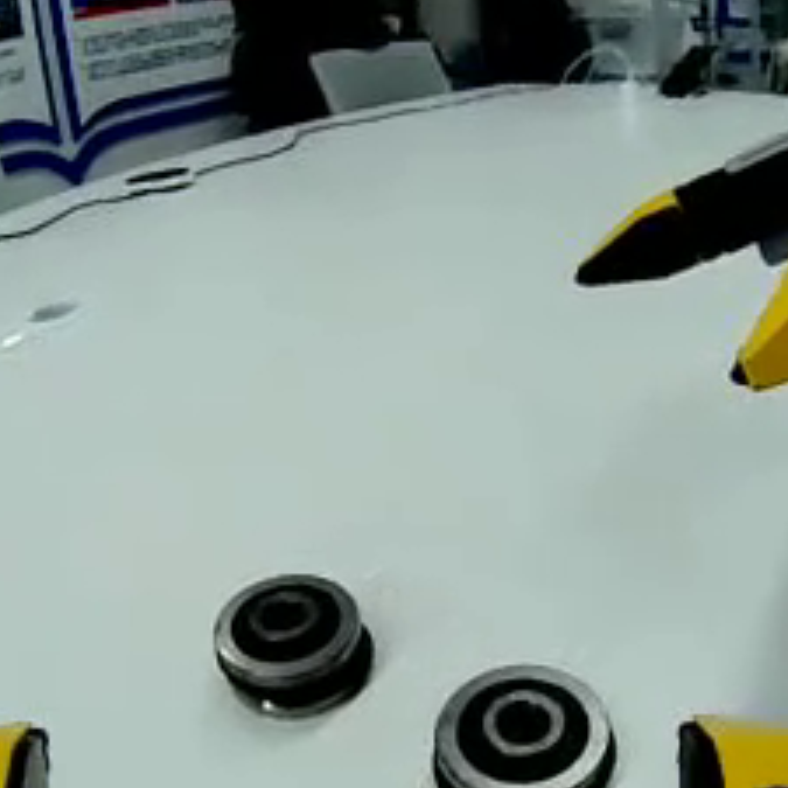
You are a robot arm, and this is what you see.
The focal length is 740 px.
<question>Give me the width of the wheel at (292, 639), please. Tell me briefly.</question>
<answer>Probably around 4.1 centimeters.</answer>
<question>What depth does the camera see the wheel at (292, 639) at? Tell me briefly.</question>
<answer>That's 19.2 centimeters.</answer>
